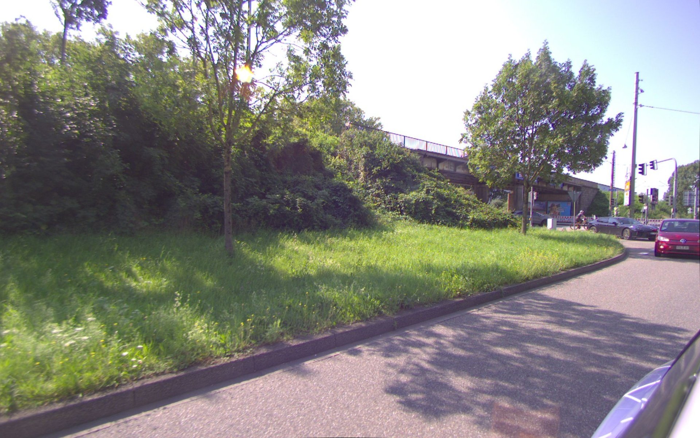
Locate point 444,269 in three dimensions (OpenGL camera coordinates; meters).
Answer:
(1.95, -1.03, -7.09)

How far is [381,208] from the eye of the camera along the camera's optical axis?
17769mm

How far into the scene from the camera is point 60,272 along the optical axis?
559cm

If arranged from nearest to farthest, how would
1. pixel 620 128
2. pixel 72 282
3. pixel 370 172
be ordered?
pixel 72 282 < pixel 620 128 < pixel 370 172

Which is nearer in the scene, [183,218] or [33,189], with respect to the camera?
[33,189]

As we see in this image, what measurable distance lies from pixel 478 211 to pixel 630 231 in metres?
12.3

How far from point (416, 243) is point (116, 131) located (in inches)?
340

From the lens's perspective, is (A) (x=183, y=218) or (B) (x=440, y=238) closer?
(A) (x=183, y=218)

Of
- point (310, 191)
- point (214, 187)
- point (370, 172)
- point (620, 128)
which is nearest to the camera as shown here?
point (214, 187)

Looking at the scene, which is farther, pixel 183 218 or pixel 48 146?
pixel 183 218

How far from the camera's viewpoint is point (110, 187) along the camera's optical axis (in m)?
10.2

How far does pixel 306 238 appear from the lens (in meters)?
10.5

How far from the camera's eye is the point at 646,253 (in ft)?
47.3

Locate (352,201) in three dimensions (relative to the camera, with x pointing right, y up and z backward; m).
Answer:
(0.27, 0.47, -13.51)

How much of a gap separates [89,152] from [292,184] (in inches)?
243

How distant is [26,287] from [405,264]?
6437mm

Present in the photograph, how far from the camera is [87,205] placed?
8.77 m

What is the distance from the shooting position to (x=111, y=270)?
5991 mm

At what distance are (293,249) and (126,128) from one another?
5.64 metres

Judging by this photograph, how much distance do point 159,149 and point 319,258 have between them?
5473mm

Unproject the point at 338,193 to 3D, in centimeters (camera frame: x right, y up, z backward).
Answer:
(-25, 78, -1409)

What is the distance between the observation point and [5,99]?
8320 mm

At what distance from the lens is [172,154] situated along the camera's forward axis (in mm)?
10592
